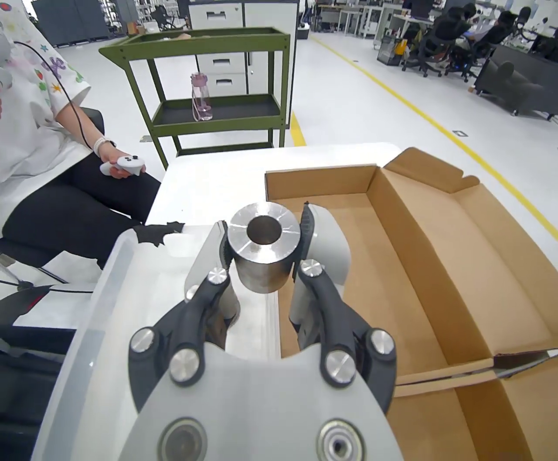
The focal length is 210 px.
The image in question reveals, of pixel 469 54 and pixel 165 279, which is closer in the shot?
pixel 165 279

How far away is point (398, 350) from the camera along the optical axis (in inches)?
9.65

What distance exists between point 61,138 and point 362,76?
3153 millimetres

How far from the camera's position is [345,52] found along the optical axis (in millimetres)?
3380

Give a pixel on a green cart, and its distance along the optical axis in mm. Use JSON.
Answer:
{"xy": [204, 84], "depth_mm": 965}

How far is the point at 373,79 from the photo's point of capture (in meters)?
2.515

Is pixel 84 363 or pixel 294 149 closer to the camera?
pixel 84 363

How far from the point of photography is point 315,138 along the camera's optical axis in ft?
5.424

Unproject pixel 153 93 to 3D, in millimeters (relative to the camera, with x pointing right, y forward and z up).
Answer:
(-1381, 2306, 1460)

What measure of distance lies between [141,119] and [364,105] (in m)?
2.151

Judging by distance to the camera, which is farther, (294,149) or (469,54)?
(469,54)

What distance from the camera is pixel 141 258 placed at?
0.288 meters

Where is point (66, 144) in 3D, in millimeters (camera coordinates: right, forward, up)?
(-594, 557, 221)

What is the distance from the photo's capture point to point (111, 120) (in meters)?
1.907

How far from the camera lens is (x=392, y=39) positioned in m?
2.775

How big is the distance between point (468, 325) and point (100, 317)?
39.7 cm

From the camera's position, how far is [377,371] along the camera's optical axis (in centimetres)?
6.1

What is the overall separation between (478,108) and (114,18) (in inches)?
265.65
